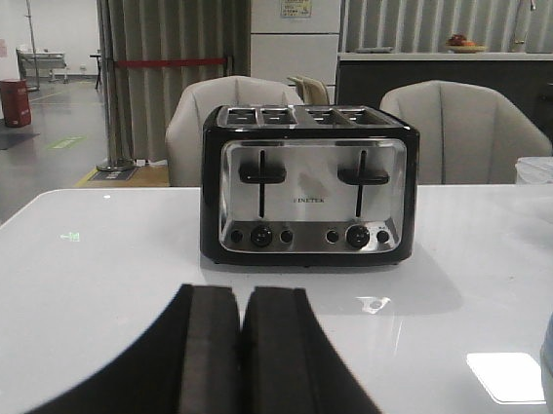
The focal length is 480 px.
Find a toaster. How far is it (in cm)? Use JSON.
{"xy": [308, 185], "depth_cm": 56.0}
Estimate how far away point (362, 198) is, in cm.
56.6
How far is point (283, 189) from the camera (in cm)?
56.1
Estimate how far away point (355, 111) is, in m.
0.697
